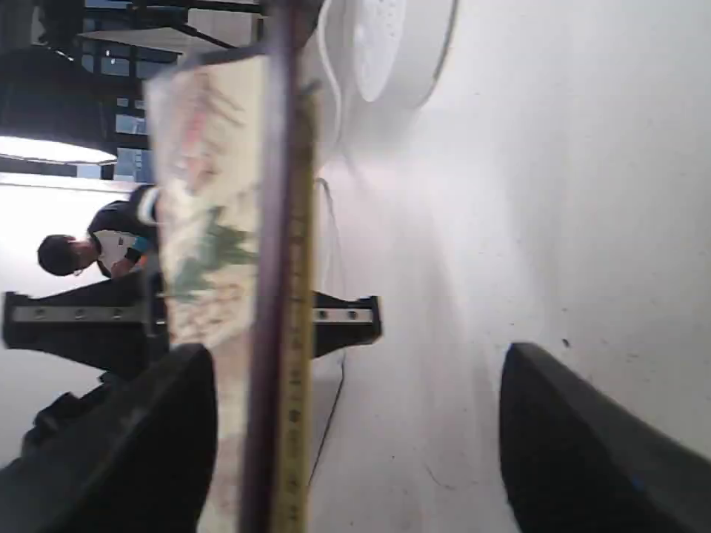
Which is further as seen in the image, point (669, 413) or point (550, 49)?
point (550, 49)

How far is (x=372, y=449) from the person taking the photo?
509mm

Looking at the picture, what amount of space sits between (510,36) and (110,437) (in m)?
0.274

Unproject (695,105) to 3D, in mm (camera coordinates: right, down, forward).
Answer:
(95, -45, 187)

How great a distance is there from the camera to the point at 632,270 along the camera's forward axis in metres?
0.214

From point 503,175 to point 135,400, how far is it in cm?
24.1

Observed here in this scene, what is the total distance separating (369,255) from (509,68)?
0.256 m

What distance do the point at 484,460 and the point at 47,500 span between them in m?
0.279

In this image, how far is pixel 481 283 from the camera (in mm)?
327

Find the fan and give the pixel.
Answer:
(215, 200)

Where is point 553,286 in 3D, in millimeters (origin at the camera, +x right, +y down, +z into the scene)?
(76, 8, 260)

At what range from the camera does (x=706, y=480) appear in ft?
0.240

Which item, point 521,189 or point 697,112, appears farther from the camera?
point 521,189

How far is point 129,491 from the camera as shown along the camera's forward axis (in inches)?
3.19

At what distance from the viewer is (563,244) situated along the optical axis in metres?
0.253

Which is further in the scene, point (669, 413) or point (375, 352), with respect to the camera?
point (375, 352)

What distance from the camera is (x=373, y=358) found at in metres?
0.515

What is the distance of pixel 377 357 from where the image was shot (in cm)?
50.6
